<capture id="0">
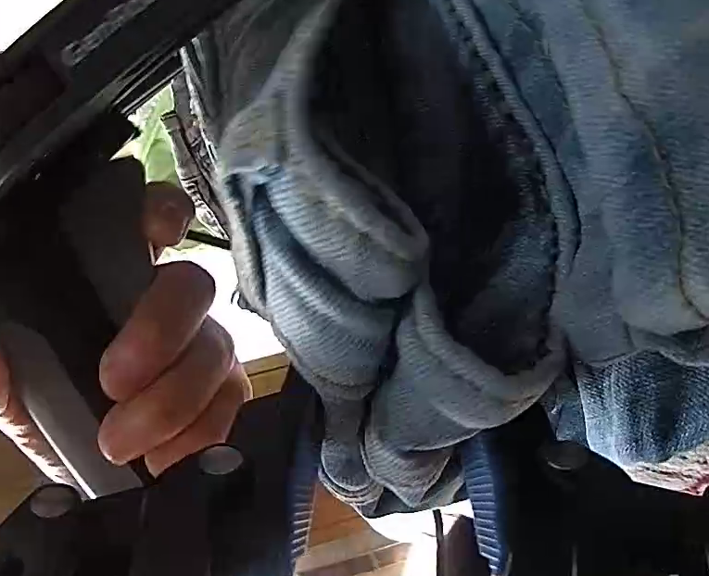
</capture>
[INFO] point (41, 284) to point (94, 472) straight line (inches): 2.3
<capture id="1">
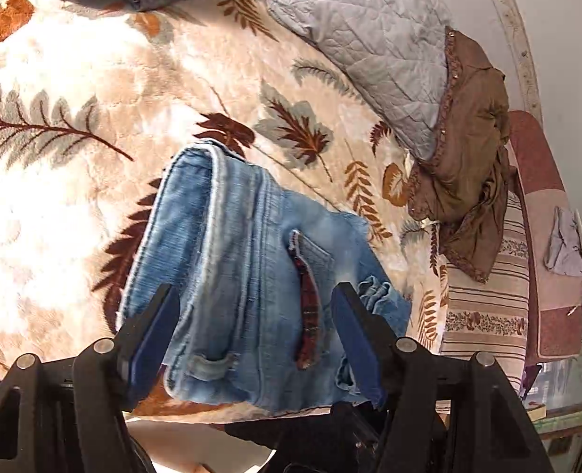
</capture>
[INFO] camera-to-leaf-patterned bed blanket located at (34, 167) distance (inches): 4.9
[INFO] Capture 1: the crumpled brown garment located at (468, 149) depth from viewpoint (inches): 22.2
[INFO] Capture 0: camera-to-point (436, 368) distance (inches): 3.9
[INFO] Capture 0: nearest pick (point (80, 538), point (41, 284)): point (80, 538)
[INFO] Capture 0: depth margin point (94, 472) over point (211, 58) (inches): 1.3
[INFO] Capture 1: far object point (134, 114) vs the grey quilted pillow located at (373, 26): grey quilted pillow located at (373, 26)
